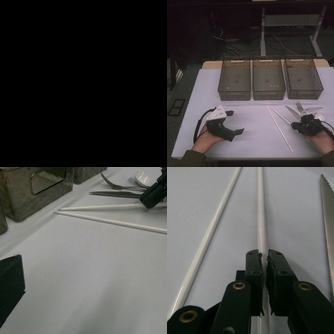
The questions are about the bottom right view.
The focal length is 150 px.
Which is the closer of the two, point [330, 289] or point [264, 315]? Answer: point [264, 315]
Which is the closer of the two, the loose chopstick @ [211, 232] or point [172, 311]? Answer: point [172, 311]
Range to point [312, 220]? Measure in centimetres. Answer: 13.4
How far is point [329, 257] from where the picture was taken? Measure in centimetres. Answer: 12.0
How far is the loose chopstick @ [211, 232] away from point [191, 290]? Measure in centimetres. Answer: 5.4
How far does the camera sit from point [191, 290]? Measure in centimetres. Answer: 12.3
Please estimate how far point [312, 220] lies from point [330, 289]. Measure in centimetres. Answer: 5.9
